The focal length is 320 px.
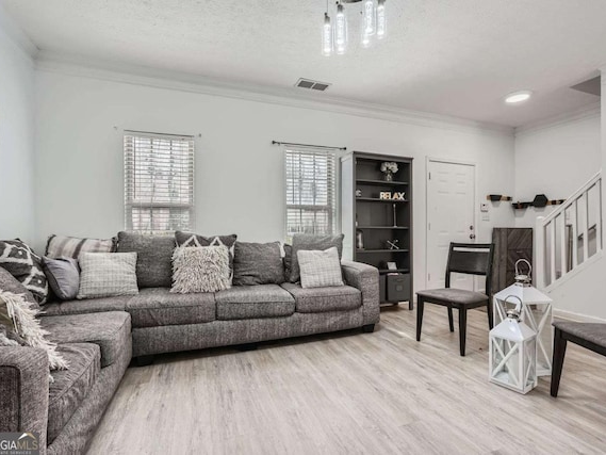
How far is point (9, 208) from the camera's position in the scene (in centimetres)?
265

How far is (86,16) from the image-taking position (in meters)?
2.50

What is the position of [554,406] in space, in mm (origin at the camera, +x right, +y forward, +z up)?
(1446, 1799, -1029)

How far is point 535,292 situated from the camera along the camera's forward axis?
2115mm

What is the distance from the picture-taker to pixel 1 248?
218 centimetres

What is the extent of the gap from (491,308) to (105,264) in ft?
10.7

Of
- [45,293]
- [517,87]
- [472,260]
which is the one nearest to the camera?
[45,293]

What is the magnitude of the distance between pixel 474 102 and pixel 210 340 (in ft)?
13.9

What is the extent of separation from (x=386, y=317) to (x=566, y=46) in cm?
313

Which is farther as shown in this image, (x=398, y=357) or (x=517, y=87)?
(x=517, y=87)

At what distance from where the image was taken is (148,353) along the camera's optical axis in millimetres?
2423

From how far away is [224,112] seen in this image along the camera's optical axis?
3.63 metres

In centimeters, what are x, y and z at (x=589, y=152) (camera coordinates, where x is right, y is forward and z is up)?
(392, 427, 102)

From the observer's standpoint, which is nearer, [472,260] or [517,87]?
[472,260]

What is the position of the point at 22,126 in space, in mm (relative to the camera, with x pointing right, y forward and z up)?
(-2419, 2844, 875)

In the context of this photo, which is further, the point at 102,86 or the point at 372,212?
the point at 372,212

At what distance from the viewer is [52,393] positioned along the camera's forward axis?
1249 millimetres

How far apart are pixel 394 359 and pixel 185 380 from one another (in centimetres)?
154

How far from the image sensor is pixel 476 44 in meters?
2.78

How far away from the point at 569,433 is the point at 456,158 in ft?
13.0

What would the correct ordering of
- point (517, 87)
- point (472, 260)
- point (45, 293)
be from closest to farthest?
point (45, 293) < point (472, 260) < point (517, 87)

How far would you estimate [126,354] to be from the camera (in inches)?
85.8

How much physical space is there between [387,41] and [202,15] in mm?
1522
